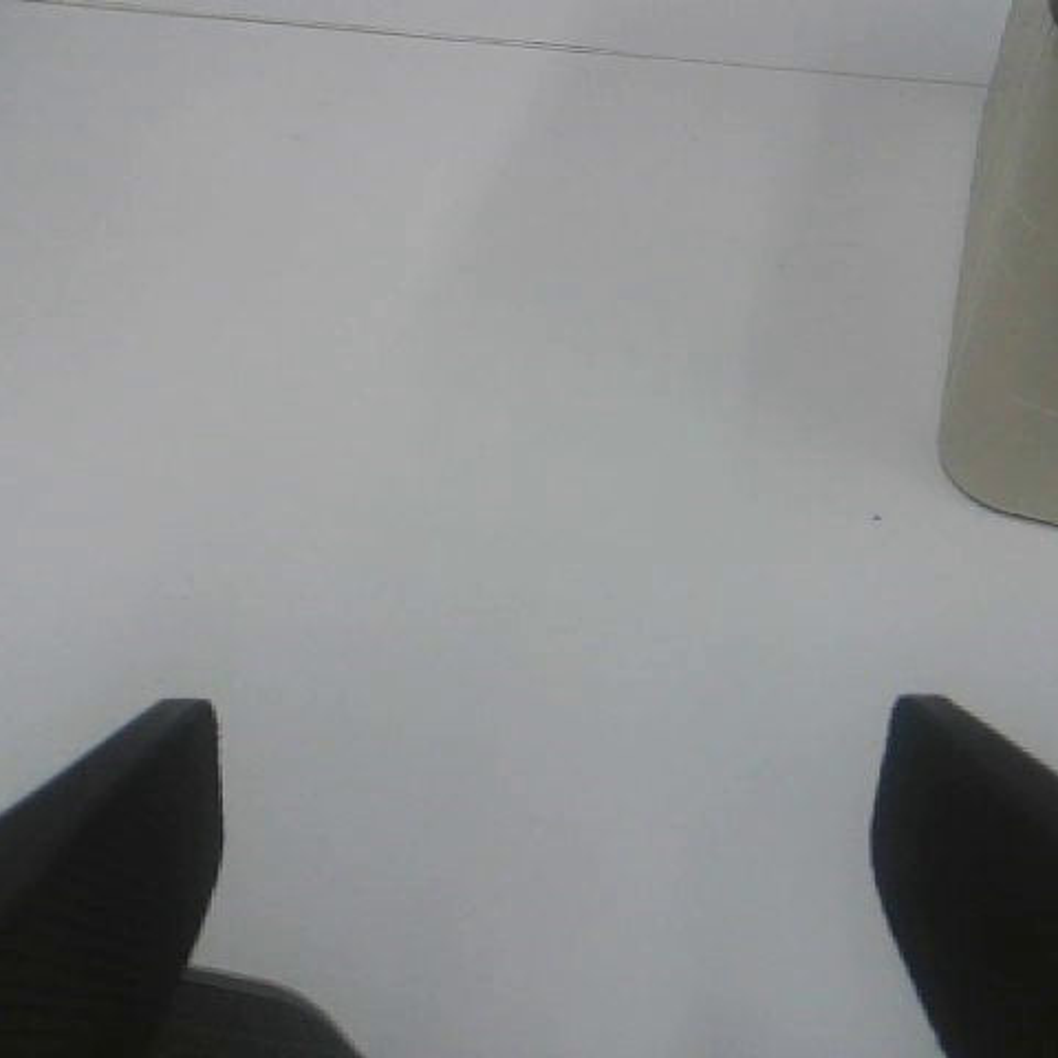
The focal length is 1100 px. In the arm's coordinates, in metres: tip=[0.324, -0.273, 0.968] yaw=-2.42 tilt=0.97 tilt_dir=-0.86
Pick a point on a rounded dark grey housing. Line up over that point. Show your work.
Rounded dark grey housing: at (258, 1017)
Where the gripper would land: below the image
Error right in the image ≈ -0.074 m
Error up in the image ≈ 0.016 m
Image right, in the arm's axes = (cos(yaw), sin(yaw)) = (cos(-2.42), sin(-2.42)) = (-0.751, -0.661)
Image up, in the arm's axes = (-sin(yaw), cos(yaw)) = (0.661, -0.751)
Move = error right * image right + error up * image up = -0.074 * (-0.751, -0.661) + 0.016 * (0.661, -0.751) = (0.066, 0.037) m
Target = tip + move = (0.324, -0.273) + (0.066, 0.037) = (0.390, -0.236) m
Length of the move = sqrt(0.066^2 + 0.037^2) = 0.076 m
Lined up already (within 0.02 m)? 0.076 >= 0.02, so no
